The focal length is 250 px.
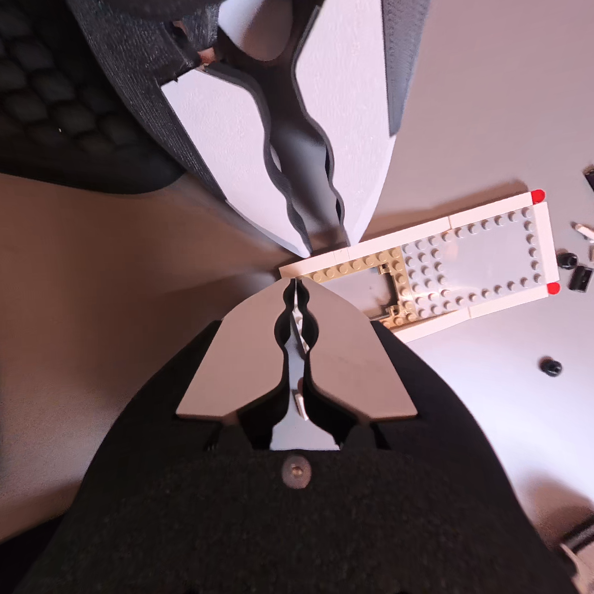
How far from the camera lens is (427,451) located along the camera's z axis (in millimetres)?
56

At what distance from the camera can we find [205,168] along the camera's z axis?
0.321 ft

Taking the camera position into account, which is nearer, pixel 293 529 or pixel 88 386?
pixel 293 529

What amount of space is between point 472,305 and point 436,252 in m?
0.04

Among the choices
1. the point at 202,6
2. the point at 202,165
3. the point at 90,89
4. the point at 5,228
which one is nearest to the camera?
the point at 202,6

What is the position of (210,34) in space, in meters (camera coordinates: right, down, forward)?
(-0.025, -0.076, 0.072)

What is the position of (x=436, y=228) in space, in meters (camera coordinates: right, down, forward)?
(0.084, -0.041, 0.150)

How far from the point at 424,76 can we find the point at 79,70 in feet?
0.59

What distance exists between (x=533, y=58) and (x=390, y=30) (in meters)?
0.15

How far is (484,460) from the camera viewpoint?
0.181 feet

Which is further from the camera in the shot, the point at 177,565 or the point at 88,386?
the point at 88,386

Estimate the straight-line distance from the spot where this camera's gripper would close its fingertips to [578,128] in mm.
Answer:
191

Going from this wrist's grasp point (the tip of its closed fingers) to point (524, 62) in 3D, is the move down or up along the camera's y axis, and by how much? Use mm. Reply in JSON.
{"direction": "up", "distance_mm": 126}

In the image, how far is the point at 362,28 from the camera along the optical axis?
69 millimetres

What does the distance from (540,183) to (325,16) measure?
6.44 inches

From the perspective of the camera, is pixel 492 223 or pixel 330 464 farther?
pixel 492 223

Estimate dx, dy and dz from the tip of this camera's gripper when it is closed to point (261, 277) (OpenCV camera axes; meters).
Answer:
(-0.021, -0.003, 0.008)

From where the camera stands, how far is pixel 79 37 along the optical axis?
0.12 metres

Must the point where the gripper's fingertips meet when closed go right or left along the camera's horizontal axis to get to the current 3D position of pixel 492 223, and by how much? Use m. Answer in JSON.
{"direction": "right", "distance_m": 0.119}

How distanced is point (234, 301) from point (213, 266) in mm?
25

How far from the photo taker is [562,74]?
0.14 metres

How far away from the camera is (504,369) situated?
165 millimetres

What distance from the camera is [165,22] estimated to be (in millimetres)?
68

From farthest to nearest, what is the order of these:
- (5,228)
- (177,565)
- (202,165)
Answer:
(5,228) > (202,165) > (177,565)

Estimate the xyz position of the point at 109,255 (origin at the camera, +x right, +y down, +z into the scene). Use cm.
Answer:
(-11.1, -2.5, 14.8)

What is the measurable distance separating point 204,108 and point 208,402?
0.09 meters

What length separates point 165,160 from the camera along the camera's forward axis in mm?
131
